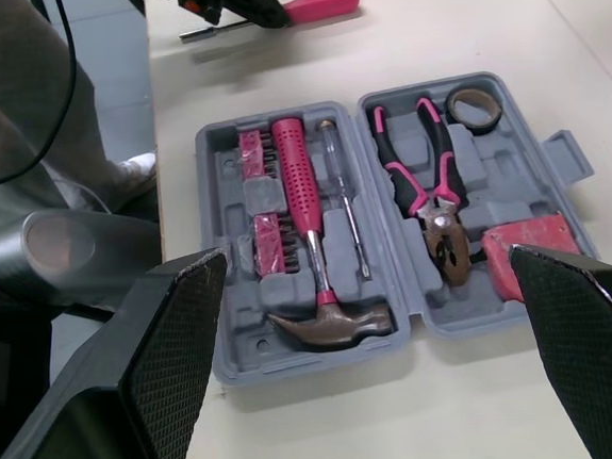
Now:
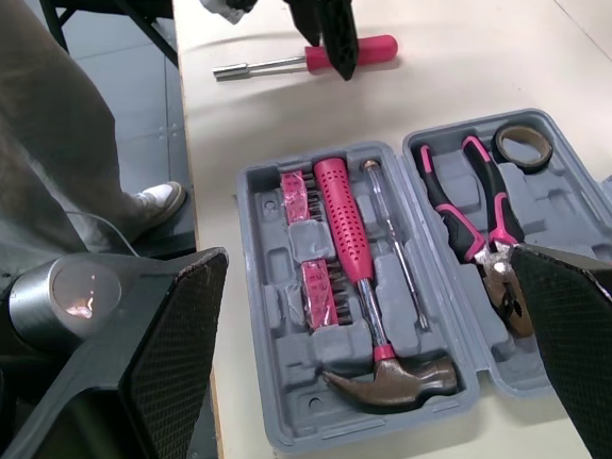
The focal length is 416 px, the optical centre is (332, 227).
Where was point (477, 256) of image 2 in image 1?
[419, 211]
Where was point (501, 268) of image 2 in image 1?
[441, 222]
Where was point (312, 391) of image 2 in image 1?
[260, 333]
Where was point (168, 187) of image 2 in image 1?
[152, 156]
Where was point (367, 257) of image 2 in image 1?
[316, 211]
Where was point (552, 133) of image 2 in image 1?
[502, 96]
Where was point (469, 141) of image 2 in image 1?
[422, 102]
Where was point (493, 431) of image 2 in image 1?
[423, 369]
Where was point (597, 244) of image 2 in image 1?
[535, 201]
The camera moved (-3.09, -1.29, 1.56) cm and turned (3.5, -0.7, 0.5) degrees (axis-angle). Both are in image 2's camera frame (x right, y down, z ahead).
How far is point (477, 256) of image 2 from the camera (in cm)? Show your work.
In image 1: (419, 211)
Lens distortion: small
With the camera's turn undone = (419, 211) rotated by (-3.5, 0.7, -0.5) degrees = (424, 236)
Disparity in x = 424 - 477 = -53 px
Pixels from centre = 424 - 332 = 92 px
Depth = (focal length * move right - pixels from centre * move ahead) / disparity = (416 * (-3.09) - 92 * 1.56) / (-53) = (-1285.44 - 143.52) / (-53) = -1428.96 / (-53) = 27.0 cm
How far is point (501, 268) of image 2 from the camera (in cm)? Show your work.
In image 1: (441, 222)
Lens distortion: small
With the camera's turn undone = (441, 222) rotated by (-3.5, 0.7, -0.5) degrees = (447, 246)
Disparity in x = 447 - 501 = -54 px
Pixels from centre = 447 - 332 = 115 px
Depth = (focal length * move right - pixels from centre * move ahead) / disparity = (416 * (-3.09) - 115 * 1.56) / (-54) = (-1285.44 - 179.4) / (-54) = -1464.84 / (-54) = 27.1 cm
